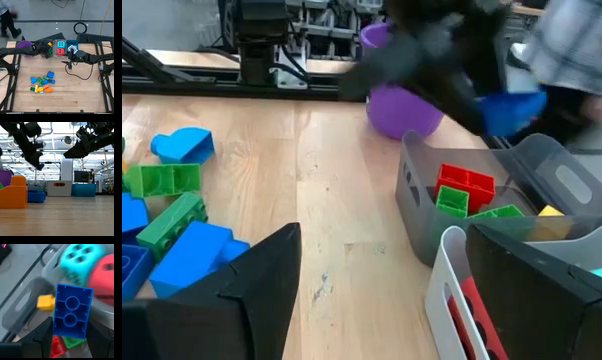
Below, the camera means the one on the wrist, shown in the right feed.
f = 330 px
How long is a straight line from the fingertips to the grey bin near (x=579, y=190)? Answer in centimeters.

The straight-line distance between the gripper tips and the grey bin near (x=579, y=190) is 33.3 centimetres.

